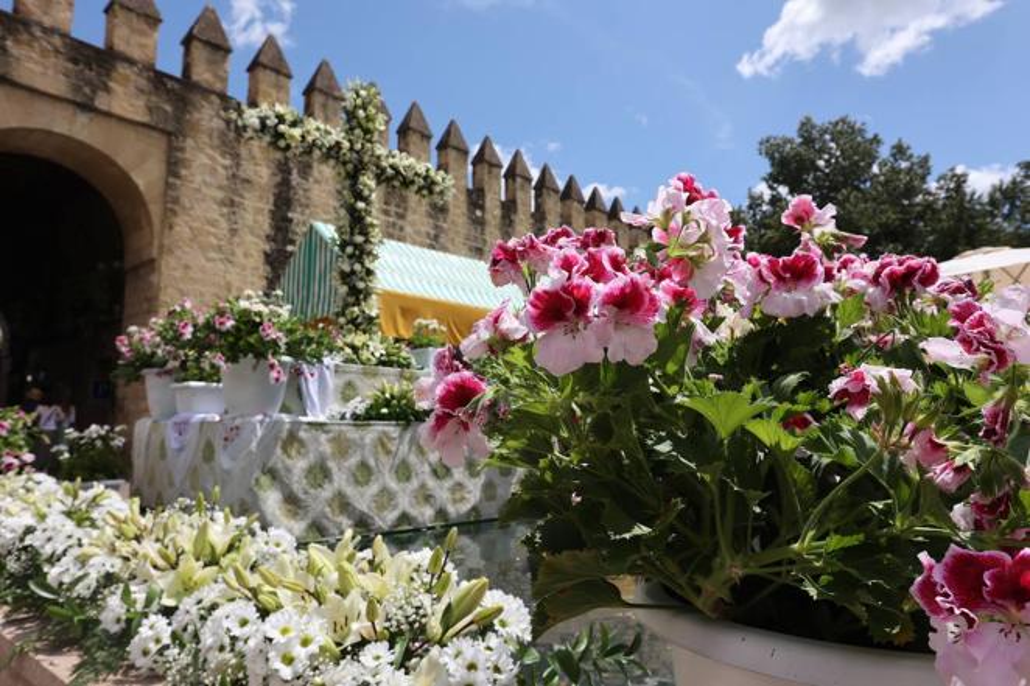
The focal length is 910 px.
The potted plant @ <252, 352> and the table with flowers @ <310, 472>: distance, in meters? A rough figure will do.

0.6 meters

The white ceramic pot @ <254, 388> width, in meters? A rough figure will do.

0.3 meters

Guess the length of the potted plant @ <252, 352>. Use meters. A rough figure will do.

0.5 meters

